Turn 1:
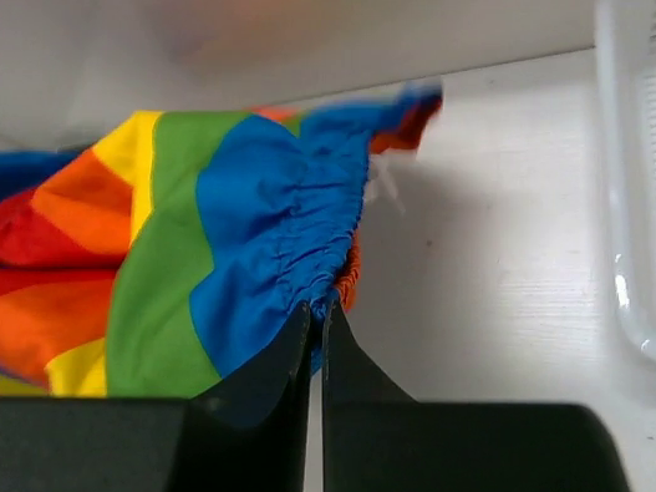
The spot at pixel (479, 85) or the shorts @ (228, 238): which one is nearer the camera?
the shorts @ (228, 238)
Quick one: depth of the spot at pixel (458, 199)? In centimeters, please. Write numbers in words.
fifty-three centimetres
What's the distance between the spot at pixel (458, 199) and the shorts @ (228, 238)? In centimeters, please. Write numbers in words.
thirty-seven centimetres
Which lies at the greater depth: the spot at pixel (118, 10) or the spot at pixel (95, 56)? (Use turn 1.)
the spot at pixel (95, 56)
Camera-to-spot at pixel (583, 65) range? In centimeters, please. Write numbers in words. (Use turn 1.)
fifty-two centimetres
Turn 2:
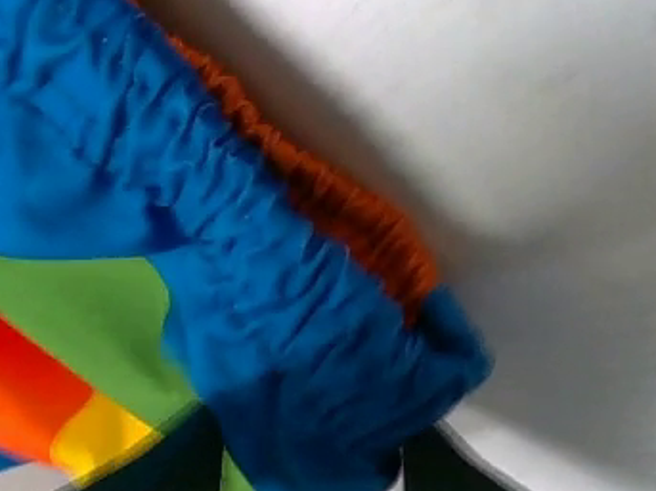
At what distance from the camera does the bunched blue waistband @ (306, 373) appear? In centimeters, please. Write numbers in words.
eleven centimetres
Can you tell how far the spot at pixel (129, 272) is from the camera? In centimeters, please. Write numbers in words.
fourteen centimetres
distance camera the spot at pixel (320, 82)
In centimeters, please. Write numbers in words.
ten centimetres
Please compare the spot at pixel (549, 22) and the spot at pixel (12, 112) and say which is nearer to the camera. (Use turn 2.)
the spot at pixel (549, 22)
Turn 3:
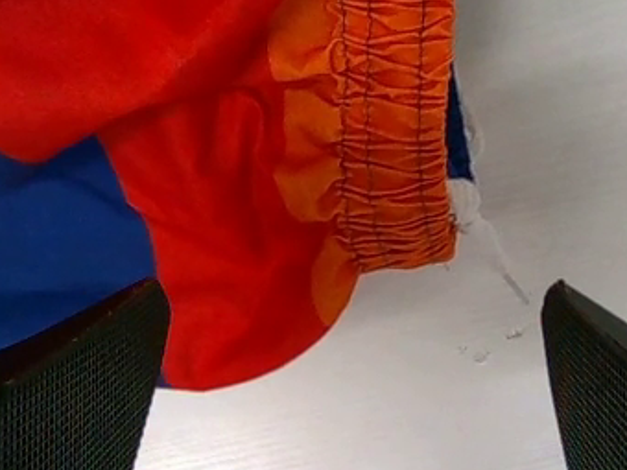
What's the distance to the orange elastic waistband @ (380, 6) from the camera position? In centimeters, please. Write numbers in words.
sixteen centimetres
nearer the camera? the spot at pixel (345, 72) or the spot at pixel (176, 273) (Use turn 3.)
the spot at pixel (345, 72)
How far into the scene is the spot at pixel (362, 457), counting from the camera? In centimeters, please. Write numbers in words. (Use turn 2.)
twelve centimetres
